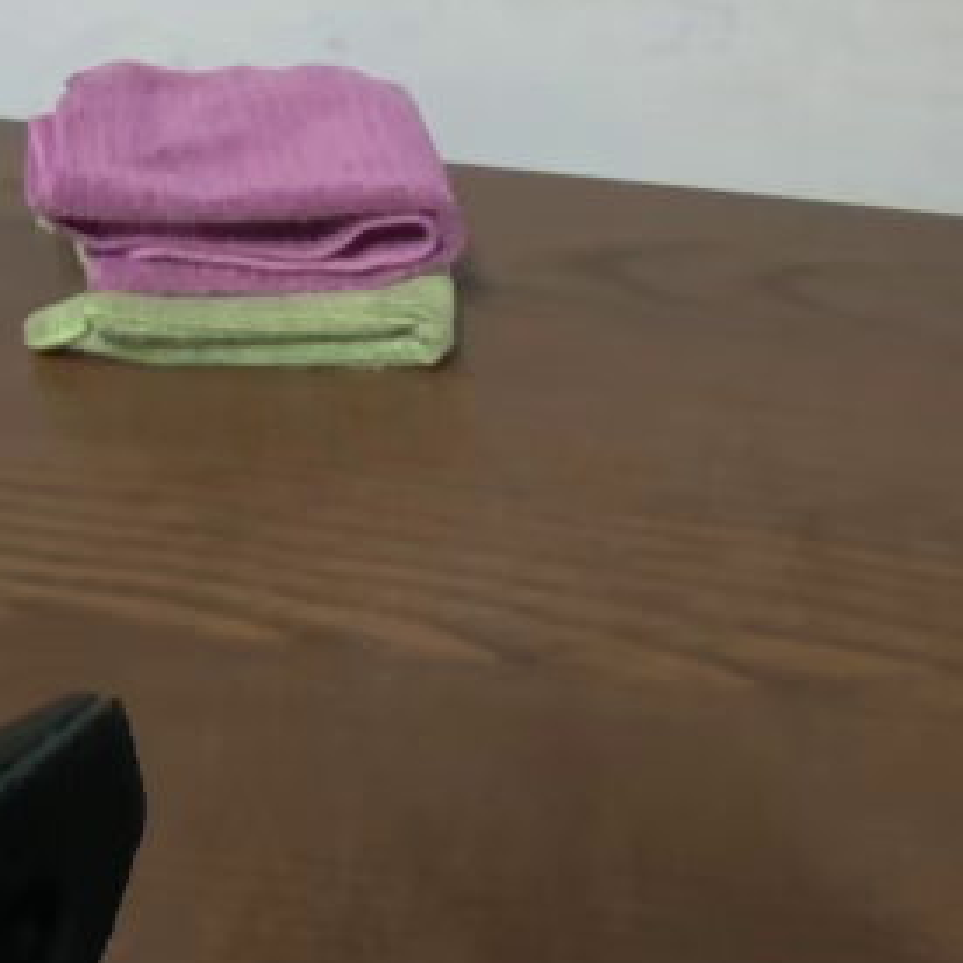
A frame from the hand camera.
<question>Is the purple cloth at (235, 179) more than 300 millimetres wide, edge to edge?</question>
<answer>no</answer>
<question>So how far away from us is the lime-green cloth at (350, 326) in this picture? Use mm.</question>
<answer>437</answer>
